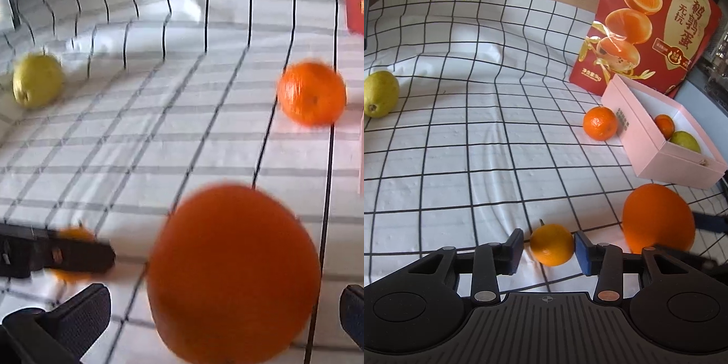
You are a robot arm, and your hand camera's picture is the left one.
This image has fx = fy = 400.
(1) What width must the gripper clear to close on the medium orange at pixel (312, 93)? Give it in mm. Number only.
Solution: 50
